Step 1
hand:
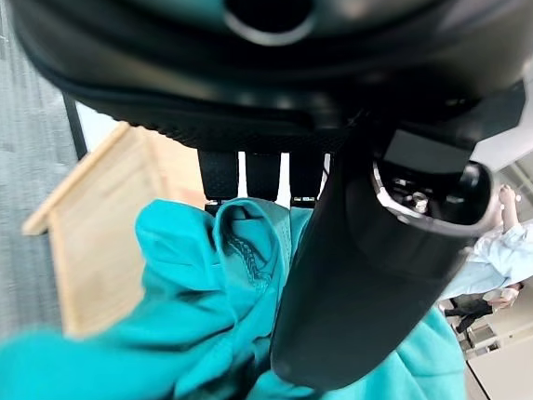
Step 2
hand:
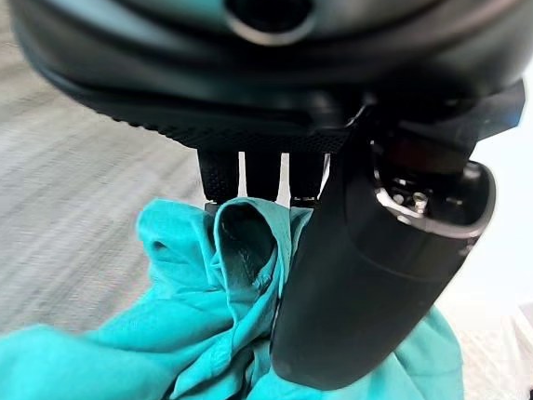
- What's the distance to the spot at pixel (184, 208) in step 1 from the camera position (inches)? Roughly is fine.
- 5 in
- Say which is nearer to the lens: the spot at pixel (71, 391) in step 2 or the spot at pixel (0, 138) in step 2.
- the spot at pixel (71, 391) in step 2
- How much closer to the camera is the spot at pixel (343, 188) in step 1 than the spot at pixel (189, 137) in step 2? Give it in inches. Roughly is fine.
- 1 in
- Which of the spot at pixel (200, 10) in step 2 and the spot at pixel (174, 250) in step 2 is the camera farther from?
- the spot at pixel (174, 250) in step 2
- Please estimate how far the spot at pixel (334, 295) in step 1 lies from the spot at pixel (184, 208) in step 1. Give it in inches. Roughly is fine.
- 3 in
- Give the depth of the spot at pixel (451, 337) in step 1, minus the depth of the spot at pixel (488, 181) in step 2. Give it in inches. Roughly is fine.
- 2 in
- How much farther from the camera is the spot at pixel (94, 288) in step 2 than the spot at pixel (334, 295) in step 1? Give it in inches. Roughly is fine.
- 18 in
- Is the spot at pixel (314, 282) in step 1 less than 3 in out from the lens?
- yes
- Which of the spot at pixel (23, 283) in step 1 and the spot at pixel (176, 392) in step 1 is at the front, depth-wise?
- the spot at pixel (176, 392) in step 1
